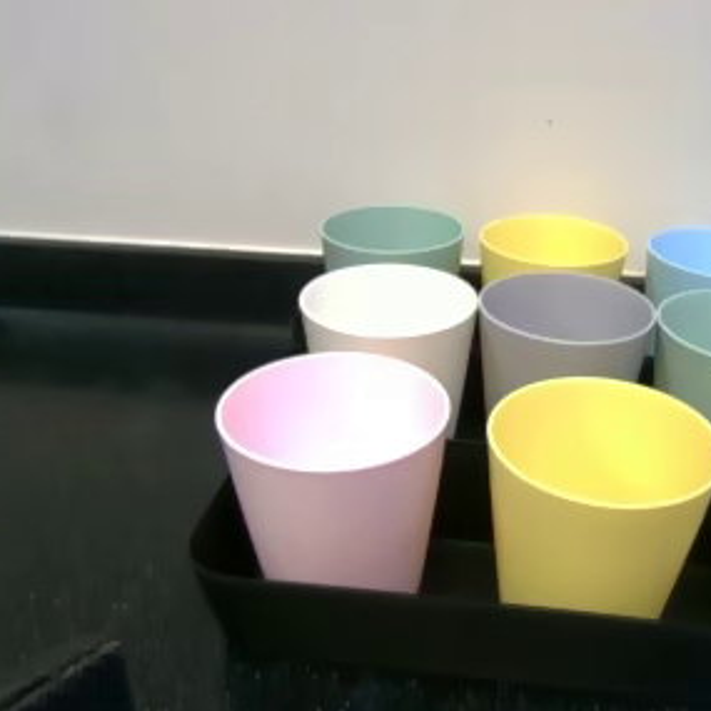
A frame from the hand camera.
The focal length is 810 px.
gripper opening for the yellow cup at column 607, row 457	67 millimetres
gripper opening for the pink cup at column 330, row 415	66 millimetres
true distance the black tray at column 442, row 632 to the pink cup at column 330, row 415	91 millimetres
